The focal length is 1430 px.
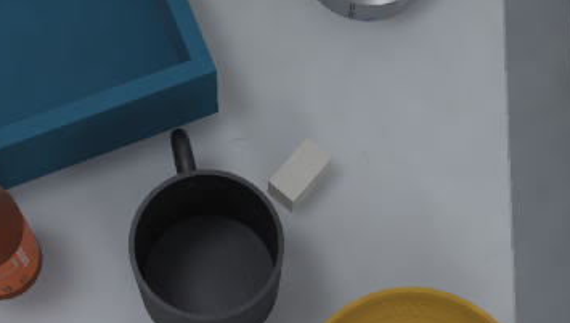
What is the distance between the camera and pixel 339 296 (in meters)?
0.860

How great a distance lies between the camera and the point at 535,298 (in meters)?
1.813

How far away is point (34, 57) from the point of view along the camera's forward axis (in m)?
0.894

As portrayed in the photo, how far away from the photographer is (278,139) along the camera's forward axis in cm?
88.7

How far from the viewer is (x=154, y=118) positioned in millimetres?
855

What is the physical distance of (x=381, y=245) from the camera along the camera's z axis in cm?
87.0

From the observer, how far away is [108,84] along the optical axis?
89.0 centimetres
